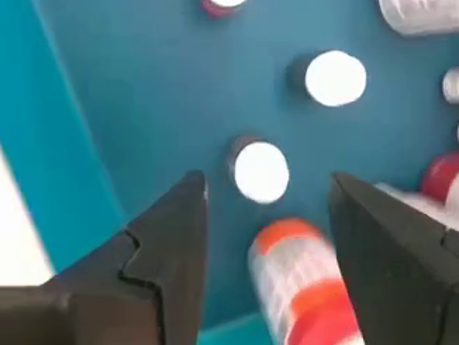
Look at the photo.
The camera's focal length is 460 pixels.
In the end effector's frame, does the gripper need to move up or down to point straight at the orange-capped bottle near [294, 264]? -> down
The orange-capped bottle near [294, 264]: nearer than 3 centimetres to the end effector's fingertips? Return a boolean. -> false
